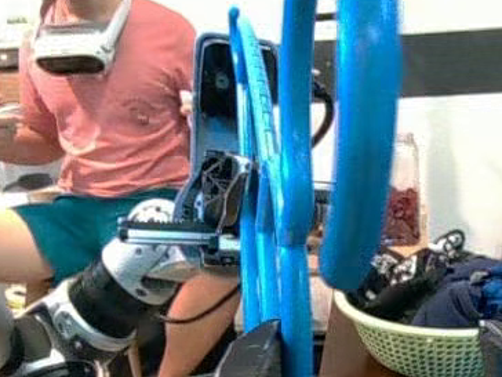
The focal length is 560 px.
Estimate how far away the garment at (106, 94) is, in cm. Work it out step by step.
Actual span ≈ 33.3 cm
Edge pixels: (21, 90), (178, 98)
Span in pixels = √((178 − 21)² + (98 − 90)²) = 157 px
Distance from the camera = focal length × actual span / span in pixels = 560 × 33.3 / 157 = 118.8 cm
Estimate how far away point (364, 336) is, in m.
0.673
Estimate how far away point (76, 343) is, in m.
0.393
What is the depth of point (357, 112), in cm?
6.4
